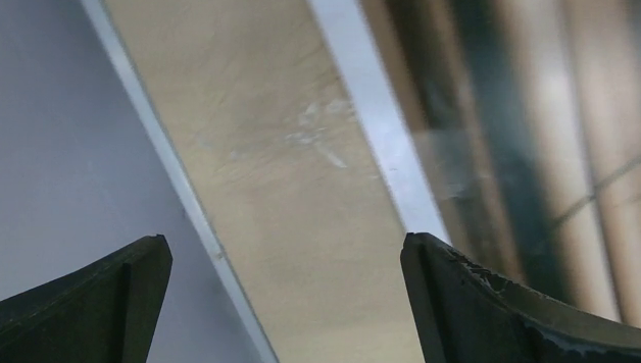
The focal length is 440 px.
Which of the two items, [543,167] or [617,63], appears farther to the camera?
[543,167]

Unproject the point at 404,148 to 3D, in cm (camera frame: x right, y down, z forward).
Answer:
(3.7, -1.5, 19.6)

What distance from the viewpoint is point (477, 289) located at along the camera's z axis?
0.315ft

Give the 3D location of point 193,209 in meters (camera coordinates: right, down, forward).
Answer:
(-0.070, 0.015, 0.241)

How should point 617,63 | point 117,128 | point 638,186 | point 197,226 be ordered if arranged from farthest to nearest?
point 197,226, point 117,128, point 638,186, point 617,63

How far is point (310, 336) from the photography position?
26.6 cm

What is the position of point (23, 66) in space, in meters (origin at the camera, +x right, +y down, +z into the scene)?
(-0.129, -0.050, 0.185)

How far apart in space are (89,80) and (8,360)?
16.7cm

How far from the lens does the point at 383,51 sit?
17.7 centimetres

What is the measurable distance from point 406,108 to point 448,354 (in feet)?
0.35

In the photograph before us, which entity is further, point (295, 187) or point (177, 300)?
point (177, 300)

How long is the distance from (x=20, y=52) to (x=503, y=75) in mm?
204

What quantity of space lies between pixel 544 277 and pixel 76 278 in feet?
0.67

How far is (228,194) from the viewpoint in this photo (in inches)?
8.85

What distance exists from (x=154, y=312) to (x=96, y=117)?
0.12 metres

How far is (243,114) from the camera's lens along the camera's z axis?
201 millimetres

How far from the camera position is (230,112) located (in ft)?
0.66

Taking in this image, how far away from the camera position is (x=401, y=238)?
221mm

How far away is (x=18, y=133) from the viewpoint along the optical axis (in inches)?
6.97

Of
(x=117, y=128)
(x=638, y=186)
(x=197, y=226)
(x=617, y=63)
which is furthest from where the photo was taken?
(x=197, y=226)

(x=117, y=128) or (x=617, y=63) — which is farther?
(x=117, y=128)

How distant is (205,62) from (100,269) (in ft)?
0.37

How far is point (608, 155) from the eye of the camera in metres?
0.18
